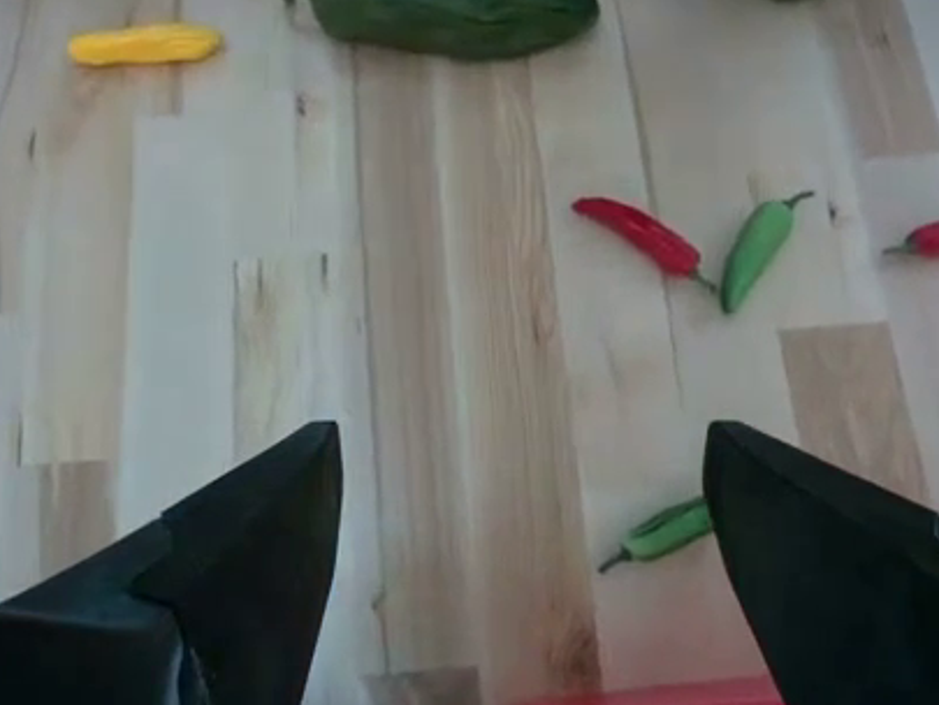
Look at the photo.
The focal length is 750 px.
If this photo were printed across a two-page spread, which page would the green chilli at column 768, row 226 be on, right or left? Right
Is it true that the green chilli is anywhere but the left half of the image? Yes
